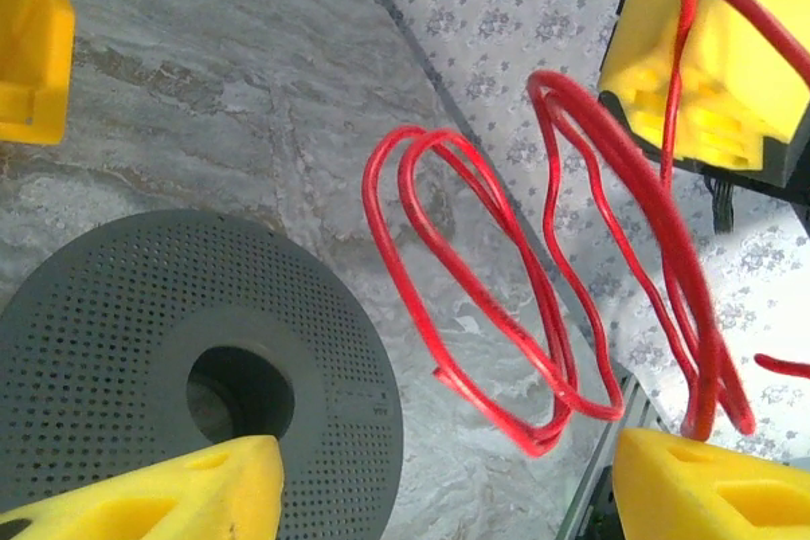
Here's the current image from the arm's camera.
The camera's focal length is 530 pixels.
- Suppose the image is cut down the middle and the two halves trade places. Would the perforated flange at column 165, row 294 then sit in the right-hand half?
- Yes
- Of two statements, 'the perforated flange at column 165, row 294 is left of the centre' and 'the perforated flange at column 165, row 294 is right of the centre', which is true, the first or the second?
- The first
